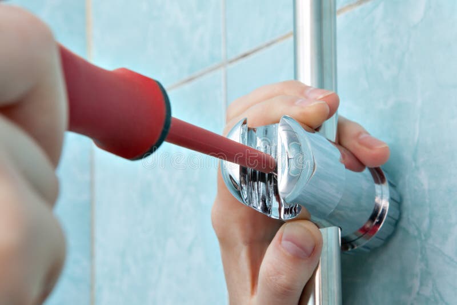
Give me the depth of pixel <446, 33>.
Answer:
I'd estimate 468 mm.
From the camera, how far is the red screwdriver?
Answer:
I'd estimate 326 mm.
please estimate depth for pixel <271, 115>
Answer:
It's about 466 mm away.
